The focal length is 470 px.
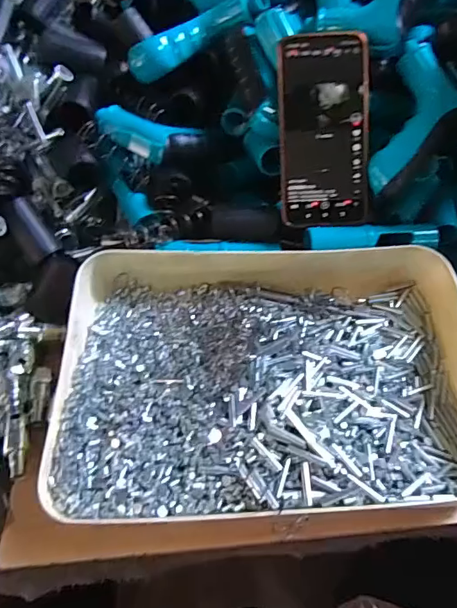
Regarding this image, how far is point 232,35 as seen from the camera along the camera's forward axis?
0.45 metres

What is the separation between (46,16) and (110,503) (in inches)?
19.09

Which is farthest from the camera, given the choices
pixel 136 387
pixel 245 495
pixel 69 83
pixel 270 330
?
pixel 69 83

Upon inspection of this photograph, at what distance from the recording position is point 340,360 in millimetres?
398

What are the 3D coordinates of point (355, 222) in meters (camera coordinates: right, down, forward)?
(0.116, -0.074, 0.429)

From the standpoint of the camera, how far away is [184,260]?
0.44 metres

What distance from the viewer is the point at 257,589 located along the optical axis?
85.6 centimetres

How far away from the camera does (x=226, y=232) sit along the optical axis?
43.8 centimetres

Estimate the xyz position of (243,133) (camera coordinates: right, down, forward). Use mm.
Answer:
(15, -171, 466)

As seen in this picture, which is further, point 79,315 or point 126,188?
point 126,188

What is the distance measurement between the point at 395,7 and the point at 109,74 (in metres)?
0.28

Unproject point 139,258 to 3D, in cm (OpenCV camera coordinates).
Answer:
(-8.2, -4.3, 43.5)

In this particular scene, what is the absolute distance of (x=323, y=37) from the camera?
40.4cm

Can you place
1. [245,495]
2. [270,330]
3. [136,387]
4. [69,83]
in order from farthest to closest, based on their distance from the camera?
[69,83], [270,330], [136,387], [245,495]

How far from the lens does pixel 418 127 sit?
0.41m

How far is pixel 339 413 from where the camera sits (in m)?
0.36

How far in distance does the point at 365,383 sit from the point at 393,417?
3.3cm

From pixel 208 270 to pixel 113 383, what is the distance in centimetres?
13.4

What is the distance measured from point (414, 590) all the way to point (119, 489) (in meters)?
0.36

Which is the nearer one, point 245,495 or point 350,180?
point 245,495

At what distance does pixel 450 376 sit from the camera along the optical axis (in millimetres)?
395

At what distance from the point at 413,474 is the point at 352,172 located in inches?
10.06
